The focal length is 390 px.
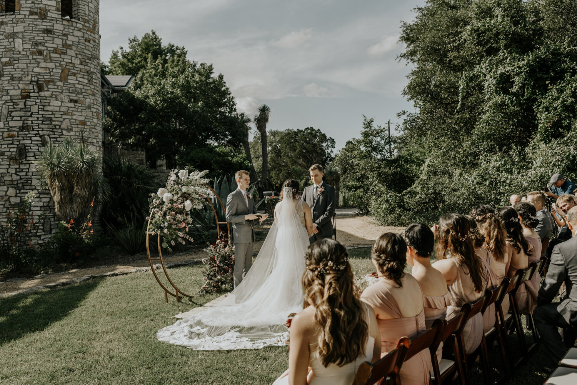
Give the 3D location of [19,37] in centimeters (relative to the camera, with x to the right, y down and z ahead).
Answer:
(-825, -475, 1186)

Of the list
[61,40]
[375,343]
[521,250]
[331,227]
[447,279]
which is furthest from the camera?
[61,40]

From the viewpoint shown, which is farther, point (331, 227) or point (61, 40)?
point (61, 40)

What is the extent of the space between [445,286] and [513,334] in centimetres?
241

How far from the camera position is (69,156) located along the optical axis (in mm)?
11344

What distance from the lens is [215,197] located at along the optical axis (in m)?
12.4

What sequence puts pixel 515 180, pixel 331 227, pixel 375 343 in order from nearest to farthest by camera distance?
pixel 375 343
pixel 331 227
pixel 515 180

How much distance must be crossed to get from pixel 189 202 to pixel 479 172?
368 inches

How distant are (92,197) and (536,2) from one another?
1652 cm

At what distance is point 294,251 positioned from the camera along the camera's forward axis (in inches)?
224

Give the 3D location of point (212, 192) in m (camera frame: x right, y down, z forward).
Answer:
(-1.33, 0.00, 6.75)

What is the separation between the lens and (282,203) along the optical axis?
5.86 metres

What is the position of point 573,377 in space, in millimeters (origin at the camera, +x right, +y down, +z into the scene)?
(1755, 1142, 2383)

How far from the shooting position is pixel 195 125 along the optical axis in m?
23.5

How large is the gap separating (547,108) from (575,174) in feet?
7.74

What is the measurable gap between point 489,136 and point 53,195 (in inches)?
530

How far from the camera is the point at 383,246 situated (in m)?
2.49

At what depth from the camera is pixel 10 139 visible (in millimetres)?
11930

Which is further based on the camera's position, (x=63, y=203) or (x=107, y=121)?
(x=107, y=121)

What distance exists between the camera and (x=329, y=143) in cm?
5138

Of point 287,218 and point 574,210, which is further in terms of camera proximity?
point 287,218

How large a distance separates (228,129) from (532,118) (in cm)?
1797

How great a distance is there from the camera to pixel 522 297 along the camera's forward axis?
4.14 meters
